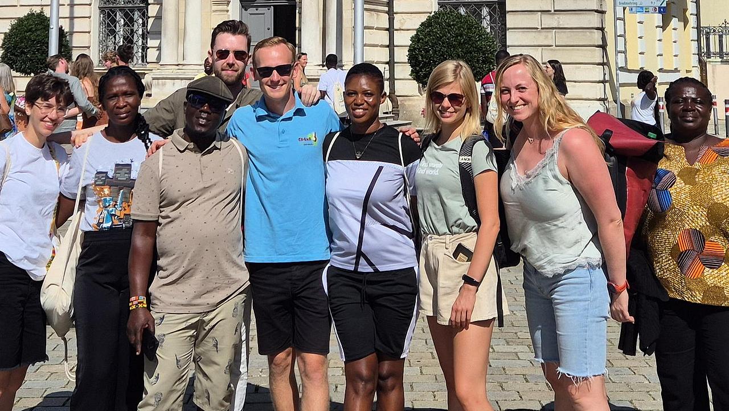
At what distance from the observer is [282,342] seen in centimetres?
465

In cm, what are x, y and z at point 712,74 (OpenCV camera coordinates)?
(1239, -464, 3014)

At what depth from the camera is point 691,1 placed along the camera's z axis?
1259 inches

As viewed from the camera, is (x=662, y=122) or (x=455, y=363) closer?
(x=455, y=363)

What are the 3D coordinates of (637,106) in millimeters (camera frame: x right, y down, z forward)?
(4398, -1587, 13641)

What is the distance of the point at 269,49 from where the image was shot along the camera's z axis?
4609 mm

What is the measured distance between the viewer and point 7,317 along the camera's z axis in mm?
4504

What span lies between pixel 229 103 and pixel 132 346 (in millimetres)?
1352

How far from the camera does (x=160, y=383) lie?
4.26 m

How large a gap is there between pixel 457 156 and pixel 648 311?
1.26 meters

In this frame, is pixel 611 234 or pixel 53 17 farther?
pixel 53 17

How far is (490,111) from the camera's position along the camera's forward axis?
398 inches

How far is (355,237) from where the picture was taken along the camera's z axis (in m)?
4.40

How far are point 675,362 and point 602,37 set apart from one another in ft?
62.8

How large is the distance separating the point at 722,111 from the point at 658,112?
15.9m

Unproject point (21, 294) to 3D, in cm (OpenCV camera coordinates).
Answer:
(-185, 48, 455)

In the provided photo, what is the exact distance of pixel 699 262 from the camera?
429 cm

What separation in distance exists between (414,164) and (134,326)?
165 centimetres

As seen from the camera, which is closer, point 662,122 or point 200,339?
point 200,339

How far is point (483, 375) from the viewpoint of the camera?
168 inches

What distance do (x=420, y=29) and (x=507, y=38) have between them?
328cm
